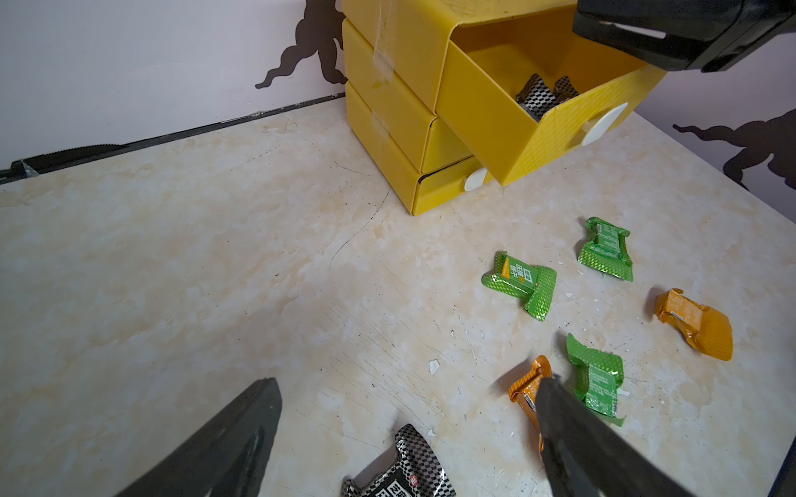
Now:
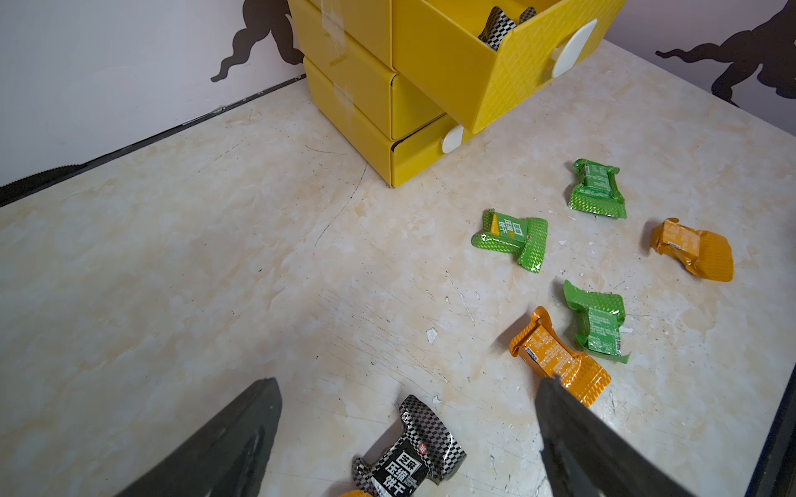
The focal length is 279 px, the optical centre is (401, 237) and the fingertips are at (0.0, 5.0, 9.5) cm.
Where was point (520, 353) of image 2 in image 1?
[519, 399]
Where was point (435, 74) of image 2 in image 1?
[475, 127]
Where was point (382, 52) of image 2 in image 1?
[427, 97]
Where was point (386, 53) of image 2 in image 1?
[431, 99]
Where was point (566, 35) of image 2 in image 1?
[598, 112]
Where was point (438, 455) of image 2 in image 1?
[429, 490]
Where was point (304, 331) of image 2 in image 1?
[311, 342]
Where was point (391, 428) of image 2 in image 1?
[384, 454]
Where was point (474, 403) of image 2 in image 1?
[468, 442]
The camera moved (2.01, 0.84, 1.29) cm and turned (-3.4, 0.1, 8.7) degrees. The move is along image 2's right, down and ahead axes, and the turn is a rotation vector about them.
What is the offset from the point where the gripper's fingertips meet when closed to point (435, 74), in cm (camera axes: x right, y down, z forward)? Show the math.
Same point in image 1: (475, 127)
Lens distortion: small, but non-square pixels can throw off triangulation
Estimated depth ≈ 20.4 cm
Right of the camera ≈ 2.5 cm
Down from the camera ≈ -11.2 cm
Offset = (right, down, depth) − fingertips = (2.5, -11.2, 20.4) − (0.0, 5.0, 9.5) = (2.5, -16.2, 10.9) cm
If I closed now, would that point be between the fingertips? no
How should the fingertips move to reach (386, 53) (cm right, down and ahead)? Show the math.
Same point in image 1: (431, 99)
Lens distortion: small, but non-square pixels can throw off triangulation
Estimated depth ≈ 23.2 cm
Right of the camera ≈ -1.2 cm
Down from the camera ≈ -14.4 cm
Offset = (right, down, depth) − fingertips = (-1.2, -14.4, 23.2) − (0.0, 5.0, 9.5) = (-1.2, -19.4, 13.7) cm
If I closed now, would that point be between the fingertips? no
